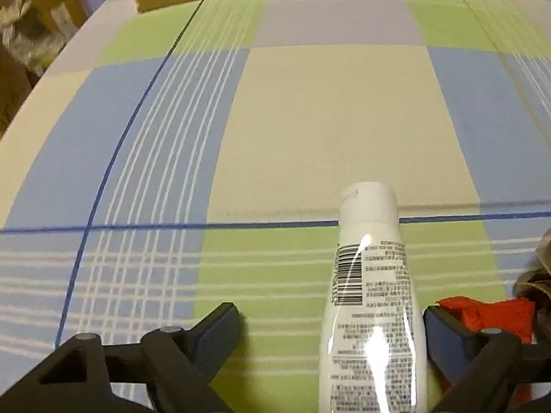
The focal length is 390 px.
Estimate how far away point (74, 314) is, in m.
0.159
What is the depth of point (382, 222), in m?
0.167
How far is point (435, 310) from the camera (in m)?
0.145
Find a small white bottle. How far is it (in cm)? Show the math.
Position in the image: (373, 347)
Edges: (326, 302), (417, 303)
Size in pixels = √((417 − 326)² + (303 − 302)²) = 91 px
Actual size ≈ 3.7 cm
Depth = focal length × actual size ÷ size in pixels = 390 × 3.7 ÷ 91 = 15.9 cm
